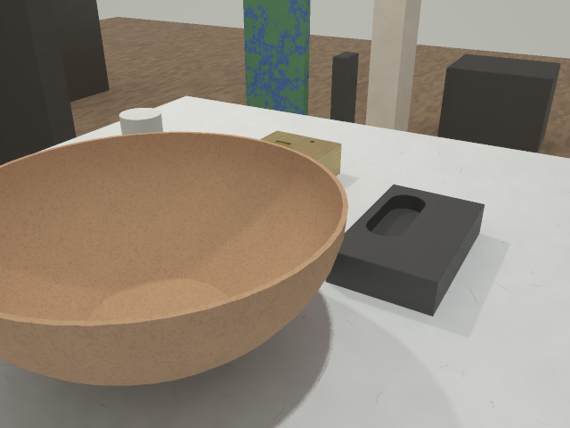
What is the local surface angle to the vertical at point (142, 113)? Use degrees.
90

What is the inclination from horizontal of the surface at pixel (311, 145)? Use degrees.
0

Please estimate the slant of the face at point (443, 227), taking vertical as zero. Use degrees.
90

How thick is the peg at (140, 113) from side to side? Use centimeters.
4

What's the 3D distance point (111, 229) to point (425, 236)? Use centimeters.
24

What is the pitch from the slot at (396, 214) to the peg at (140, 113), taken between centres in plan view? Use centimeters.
24

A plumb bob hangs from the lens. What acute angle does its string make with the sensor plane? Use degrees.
27

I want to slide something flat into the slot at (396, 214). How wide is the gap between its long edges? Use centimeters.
3

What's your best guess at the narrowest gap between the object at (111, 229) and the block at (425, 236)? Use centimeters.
3

